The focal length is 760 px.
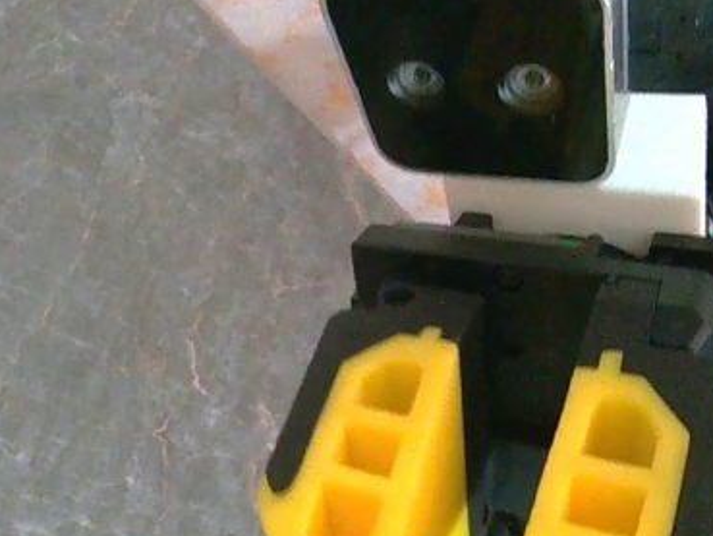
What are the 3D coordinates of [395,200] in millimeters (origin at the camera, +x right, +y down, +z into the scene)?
(40, -69, 784)

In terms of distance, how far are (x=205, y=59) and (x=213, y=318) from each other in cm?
27.2

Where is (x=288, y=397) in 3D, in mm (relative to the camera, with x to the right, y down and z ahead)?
(-47, 91, 530)

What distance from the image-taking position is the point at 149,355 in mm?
472

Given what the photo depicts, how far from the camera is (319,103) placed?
0.777 m

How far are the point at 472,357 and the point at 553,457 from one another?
0.032 metres

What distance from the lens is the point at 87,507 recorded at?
1.291 ft

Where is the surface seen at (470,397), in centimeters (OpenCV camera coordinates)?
(2.1, 2.4, 14.1)

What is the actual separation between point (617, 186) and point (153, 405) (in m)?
0.367

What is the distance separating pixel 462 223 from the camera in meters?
0.162

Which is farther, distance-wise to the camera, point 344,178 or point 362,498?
point 344,178

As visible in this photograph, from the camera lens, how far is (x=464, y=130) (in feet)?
0.406

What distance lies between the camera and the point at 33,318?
43.2 cm

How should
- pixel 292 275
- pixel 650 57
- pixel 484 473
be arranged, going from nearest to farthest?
pixel 650 57
pixel 484 473
pixel 292 275

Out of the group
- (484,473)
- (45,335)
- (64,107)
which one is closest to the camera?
(484,473)

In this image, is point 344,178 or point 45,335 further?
point 344,178

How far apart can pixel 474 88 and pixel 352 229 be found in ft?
1.899

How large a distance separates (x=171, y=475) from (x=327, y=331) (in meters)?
0.331

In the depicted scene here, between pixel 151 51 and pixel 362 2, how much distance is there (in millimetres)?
567

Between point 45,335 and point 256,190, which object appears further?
point 256,190

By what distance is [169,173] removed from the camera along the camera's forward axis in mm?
570

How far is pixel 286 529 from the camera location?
11.6cm

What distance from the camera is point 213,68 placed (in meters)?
0.680
